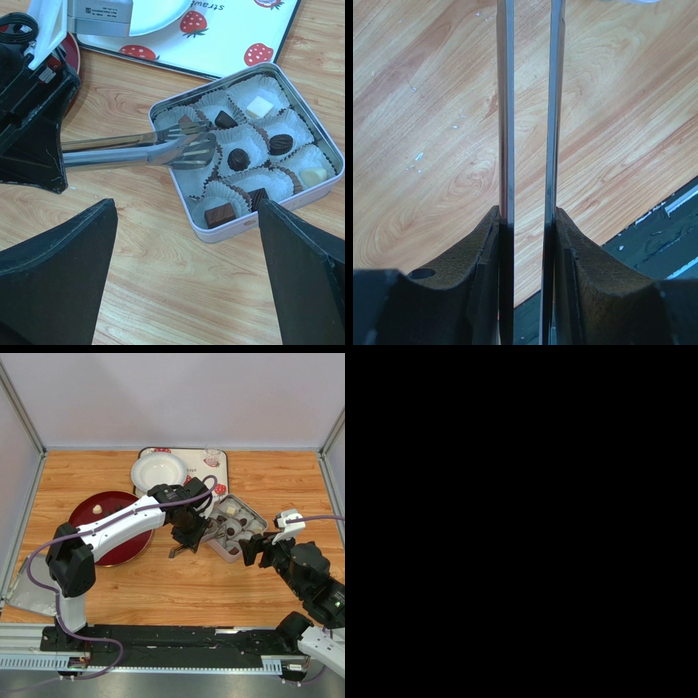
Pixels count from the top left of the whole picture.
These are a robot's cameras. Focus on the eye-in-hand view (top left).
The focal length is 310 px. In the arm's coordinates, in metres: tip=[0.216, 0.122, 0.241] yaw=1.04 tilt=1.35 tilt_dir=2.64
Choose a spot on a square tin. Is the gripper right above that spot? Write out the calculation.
Square tin: at (310, 115)
Spot straight below the gripper: (209, 275)
Gap right in the picture ≈ 0.130 m
Gap up in the picture ≈ 0.177 m
Picture right, in the arm's axes = (cos(yaw), sin(yaw)) = (cos(1.04), sin(1.04)) = (0.506, 0.862)
Picture up, in the arm's axes = (-sin(yaw), cos(yaw)) = (-0.862, 0.506)
Move = gap right * picture right + gap up * picture up = 0.130 * (0.506, 0.862) + 0.177 * (-0.862, 0.506) = (-0.087, 0.202) m
Goal = tip + move = (0.216, 0.122) + (-0.087, 0.202) = (0.129, 0.324) m
Distance to move = sqrt((-0.087)^2 + 0.202^2) = 0.220 m
Lined up (within 0.02 m)? 0.220 >= 0.02, so no
